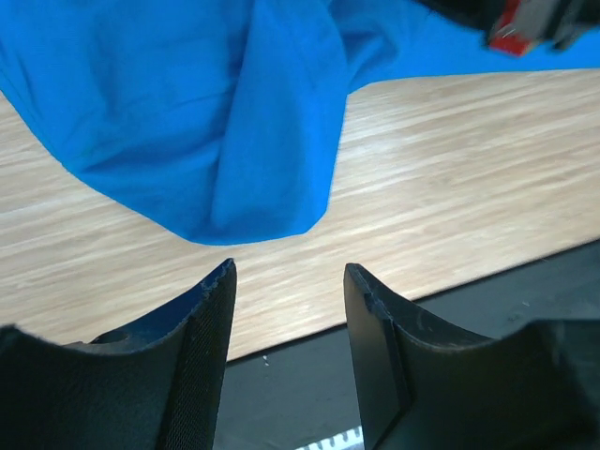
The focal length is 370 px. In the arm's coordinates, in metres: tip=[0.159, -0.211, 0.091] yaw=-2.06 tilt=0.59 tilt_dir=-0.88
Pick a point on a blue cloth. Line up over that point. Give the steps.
Blue cloth: at (194, 110)
Spot straight below the gripper: (265, 223)
Gap right in the picture ≈ -0.033 m
Gap up in the picture ≈ 0.060 m
Picture right, in the arm's axes = (cos(yaw), sin(yaw)) = (cos(-2.06), sin(-2.06)) = (-0.470, -0.883)
Picture up, in the arm's axes = (-sin(yaw), cos(yaw)) = (0.883, -0.470)
Move = gap right · picture right + gap up · picture up = -0.033 · (-0.470, -0.883) + 0.060 · (0.883, -0.470) = (0.068, 0.001) m
Target = tip + move = (0.159, -0.211) + (0.068, 0.001) = (0.227, -0.210) m
Length of the move = √(0.068² + 0.001²) = 0.068 m
Lined up to begin with (within 0.02 m)? 0.068 ≥ 0.02, so no
